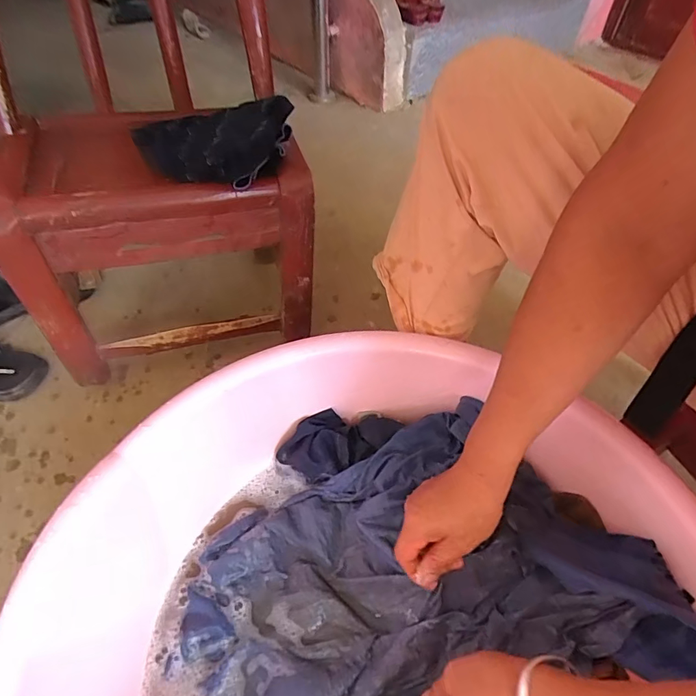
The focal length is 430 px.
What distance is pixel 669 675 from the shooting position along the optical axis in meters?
0.354

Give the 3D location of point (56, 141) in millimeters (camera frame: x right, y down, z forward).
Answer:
(-385, -272, 570)

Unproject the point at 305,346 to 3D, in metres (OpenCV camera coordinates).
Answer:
(-0.048, -0.001, 0.489)

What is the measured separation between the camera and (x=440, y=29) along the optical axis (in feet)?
4.265

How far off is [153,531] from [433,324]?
380 millimetres

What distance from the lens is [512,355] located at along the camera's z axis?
1.166 feet

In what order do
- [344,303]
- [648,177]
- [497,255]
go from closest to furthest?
[648,177] < [497,255] < [344,303]

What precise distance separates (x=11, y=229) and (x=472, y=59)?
0.496 meters

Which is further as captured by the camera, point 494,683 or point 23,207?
point 23,207

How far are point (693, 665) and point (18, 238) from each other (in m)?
0.755

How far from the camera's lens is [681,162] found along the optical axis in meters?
0.235

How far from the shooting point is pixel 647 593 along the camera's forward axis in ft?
1.142

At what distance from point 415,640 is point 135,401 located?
1.728ft

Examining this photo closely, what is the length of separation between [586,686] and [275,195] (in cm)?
55.0

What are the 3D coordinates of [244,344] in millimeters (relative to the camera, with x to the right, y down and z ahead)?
(-185, -7, 770)

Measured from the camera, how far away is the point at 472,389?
0.497 m

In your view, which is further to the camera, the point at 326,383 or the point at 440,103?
the point at 326,383

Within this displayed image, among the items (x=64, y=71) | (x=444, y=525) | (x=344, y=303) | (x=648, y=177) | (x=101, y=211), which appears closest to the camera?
(x=648, y=177)

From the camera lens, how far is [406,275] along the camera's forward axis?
521mm

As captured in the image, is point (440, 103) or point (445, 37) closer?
point (440, 103)

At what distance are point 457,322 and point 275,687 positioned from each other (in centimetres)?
41.3

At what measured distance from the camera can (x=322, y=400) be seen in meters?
0.535

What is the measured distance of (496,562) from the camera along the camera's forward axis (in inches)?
16.63
